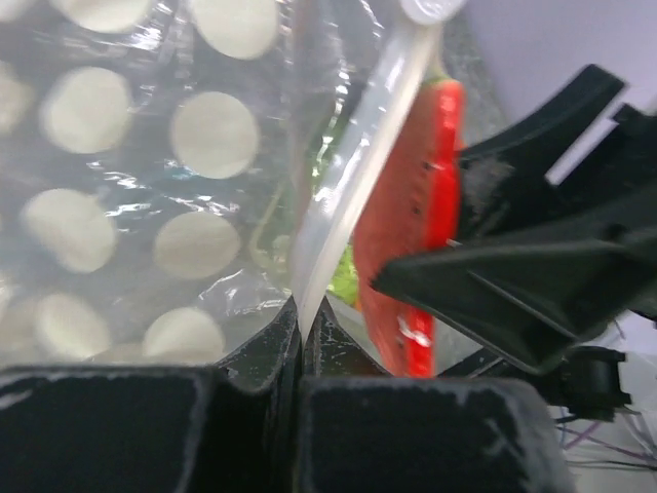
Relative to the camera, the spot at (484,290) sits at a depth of 15.5 centimetres.
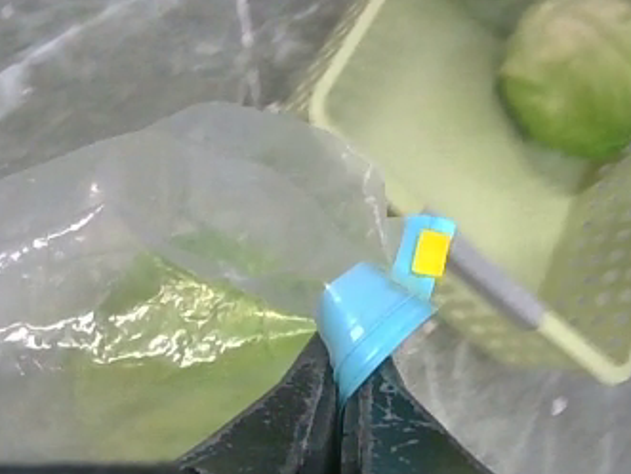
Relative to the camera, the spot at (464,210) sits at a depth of 42.7 centimetres.
